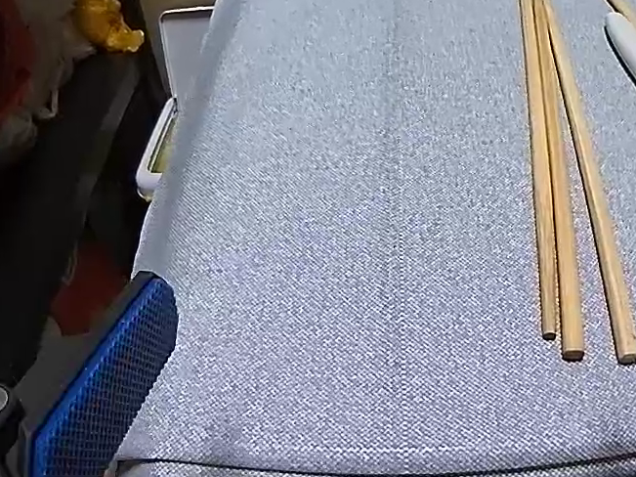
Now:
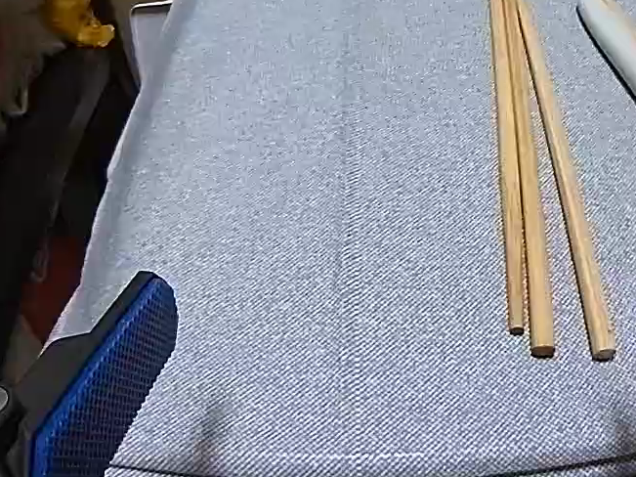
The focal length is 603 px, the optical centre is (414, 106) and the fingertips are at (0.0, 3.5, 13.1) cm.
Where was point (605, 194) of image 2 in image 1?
[631, 209]
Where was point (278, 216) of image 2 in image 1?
[327, 228]
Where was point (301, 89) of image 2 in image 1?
[344, 106]
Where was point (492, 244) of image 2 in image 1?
[527, 256]
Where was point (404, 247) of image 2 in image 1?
[445, 258]
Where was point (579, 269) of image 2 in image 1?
[607, 279]
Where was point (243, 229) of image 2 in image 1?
[294, 240]
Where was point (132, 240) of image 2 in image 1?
[186, 250]
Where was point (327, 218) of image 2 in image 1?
[373, 230]
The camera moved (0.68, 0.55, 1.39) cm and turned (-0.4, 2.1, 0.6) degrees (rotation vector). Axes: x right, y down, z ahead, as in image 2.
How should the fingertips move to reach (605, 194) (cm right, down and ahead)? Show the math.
Same point in image 1: (631, 209)
Lens distortion: too large to triangulate
Depth by eye ≈ 20.2 cm
Right of the camera ≈ 6.7 cm
Down from the camera ≈ 3.1 cm
From the fingertips = (right, down, depth) − fingertips = (6.7, 3.1, 20.2) − (0.0, 3.5, 13.1) = (6.7, -0.4, 7.1) cm
Would closing now pinch that exact spot? no
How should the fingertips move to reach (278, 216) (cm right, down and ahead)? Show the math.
Same point in image 1: (327, 228)
Lens distortion: small
With the camera's turn undone = (327, 228) rotated by (0.4, -2.1, -0.6) degrees = (306, 225)
Parallax in x = 306 − 278 = 28 px
Pixels from centre = 306 − 414 = -108 px
Depth = (focal length × move right − pixels from centre × move ahead) / parallax = (603 × 0.68 − (-108) × 1.39) / 28 = (410.04 − (-150.12)) / 28 = 560.16 / 28 = 20.0 cm
Right of the camera ≈ -4.6 cm
Down from the camera ≈ 3.8 cm
From the fingertips = (right, down, depth) − fingertips = (-4.6, 3.8, 20.0) − (0.0, 3.5, 13.1) = (-4.6, 0.3, 6.9) cm
Would closing now pinch that exact spot? no
